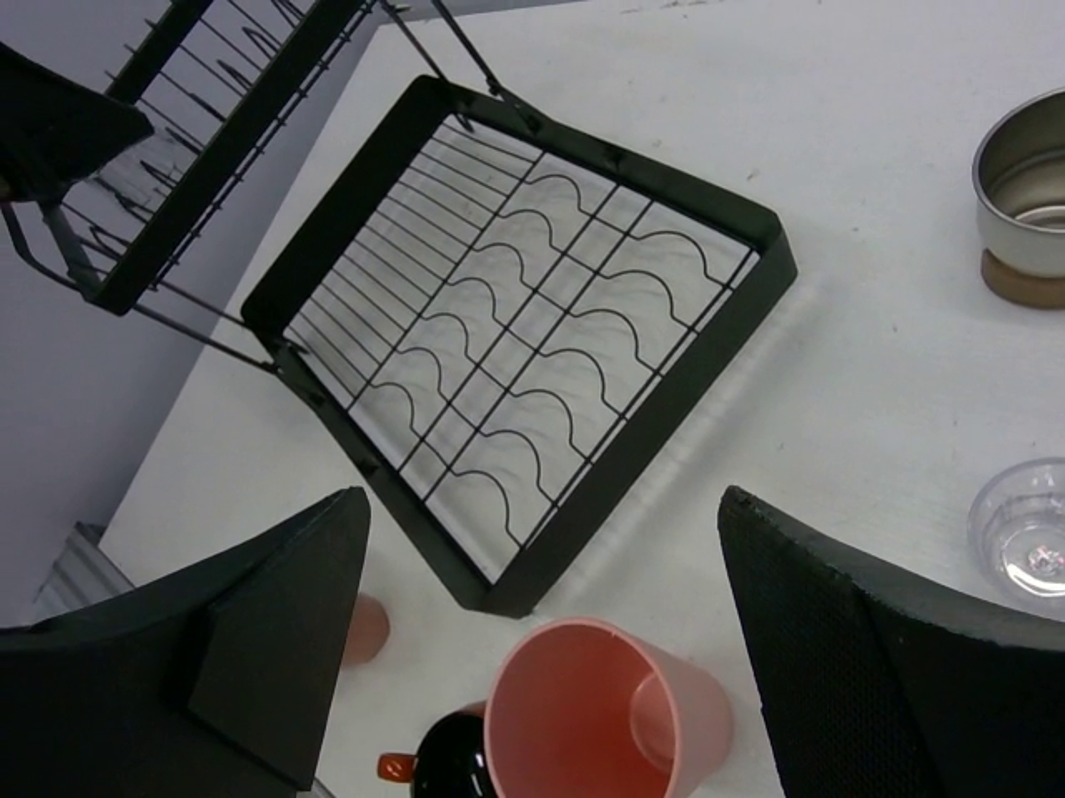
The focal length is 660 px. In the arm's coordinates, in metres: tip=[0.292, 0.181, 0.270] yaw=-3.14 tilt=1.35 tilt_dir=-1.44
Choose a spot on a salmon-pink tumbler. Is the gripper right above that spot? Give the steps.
Salmon-pink tumbler: at (596, 714)
Going straight down, the gripper lands at: (780, 618)
Offset right in the picture: about -0.085 m
Offset up in the picture: about -0.047 m
Picture right, in the arm's axes = (cos(yaw), sin(yaw)) = (cos(-3.14), sin(-3.14)) = (-1.000, -0.002)
Picture up, in the arm's axes = (-sin(yaw), cos(yaw)) = (0.002, -1.000)
Move = offset right * picture right + offset up * picture up = -0.085 * (-1.000, -0.002) + (-0.047) * (0.002, -1.000) = (0.085, 0.047) m
Target = tip + move = (0.292, 0.181) + (0.085, 0.047) = (0.377, 0.228) m
Length of the move = sqrt(0.085^2 + 0.047^2) = 0.097 m
Lined up (within 0.02 m)? 0.097 >= 0.02, so no
